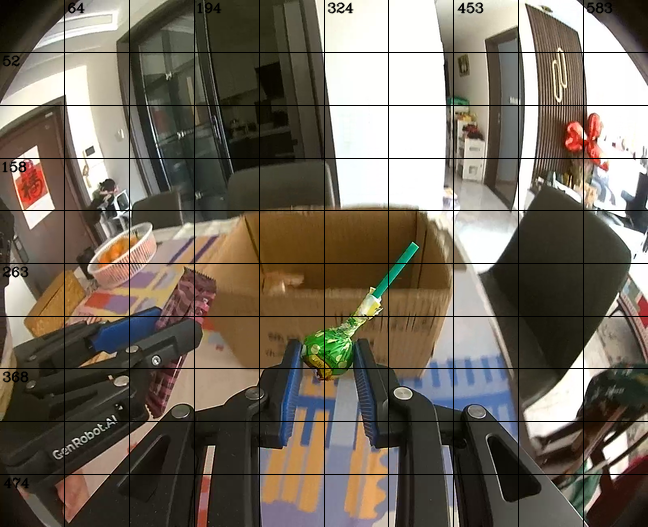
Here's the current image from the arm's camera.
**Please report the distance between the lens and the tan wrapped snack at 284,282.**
0.355 meters.

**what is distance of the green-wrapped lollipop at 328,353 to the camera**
0.108 meters.

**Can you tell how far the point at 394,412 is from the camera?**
0.068 meters.

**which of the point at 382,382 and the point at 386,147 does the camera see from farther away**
The point at 386,147.

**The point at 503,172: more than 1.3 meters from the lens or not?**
Yes.

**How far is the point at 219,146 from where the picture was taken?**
1.368 meters.

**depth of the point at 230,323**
0.234 meters.

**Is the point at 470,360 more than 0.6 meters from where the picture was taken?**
No.

